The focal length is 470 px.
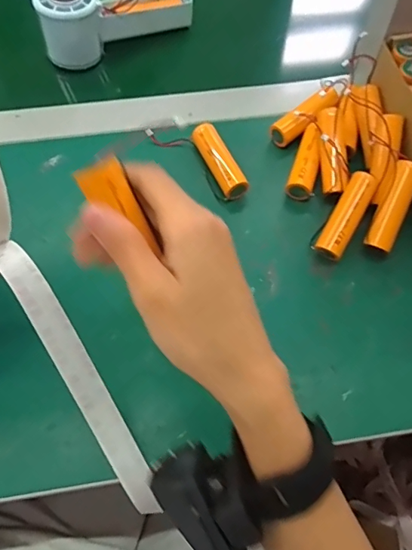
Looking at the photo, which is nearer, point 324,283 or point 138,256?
point 138,256

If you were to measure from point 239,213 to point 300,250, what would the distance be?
0.202ft

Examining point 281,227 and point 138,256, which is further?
point 281,227

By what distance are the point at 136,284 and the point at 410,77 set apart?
0.295 m

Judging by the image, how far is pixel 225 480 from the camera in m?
0.232

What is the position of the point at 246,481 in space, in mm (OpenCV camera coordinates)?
(20, 104, 232)

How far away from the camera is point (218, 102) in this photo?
0.462 m

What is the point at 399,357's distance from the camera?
34.0cm

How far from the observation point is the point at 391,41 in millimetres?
391

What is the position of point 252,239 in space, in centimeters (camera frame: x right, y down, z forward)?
(3.9, -2.9, 38.8)

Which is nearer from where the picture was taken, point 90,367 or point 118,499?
point 90,367

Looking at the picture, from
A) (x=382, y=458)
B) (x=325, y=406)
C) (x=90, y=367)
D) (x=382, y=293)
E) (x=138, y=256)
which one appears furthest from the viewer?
(x=382, y=458)

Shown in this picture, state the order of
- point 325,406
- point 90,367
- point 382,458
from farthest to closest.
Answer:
point 382,458
point 325,406
point 90,367

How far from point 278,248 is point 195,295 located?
19.4 centimetres

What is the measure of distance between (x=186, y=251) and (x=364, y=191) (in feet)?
0.708

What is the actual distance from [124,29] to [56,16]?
0.070 metres

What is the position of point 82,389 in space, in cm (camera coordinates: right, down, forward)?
(-7.5, 7.0, 28.8)

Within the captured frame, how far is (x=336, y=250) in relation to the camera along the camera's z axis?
0.366 meters

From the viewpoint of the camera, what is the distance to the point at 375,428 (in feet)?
1.041

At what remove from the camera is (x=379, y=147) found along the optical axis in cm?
37.7

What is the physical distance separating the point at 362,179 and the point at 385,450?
59.4 centimetres

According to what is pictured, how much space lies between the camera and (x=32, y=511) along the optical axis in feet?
1.518

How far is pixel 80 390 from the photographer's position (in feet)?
0.943
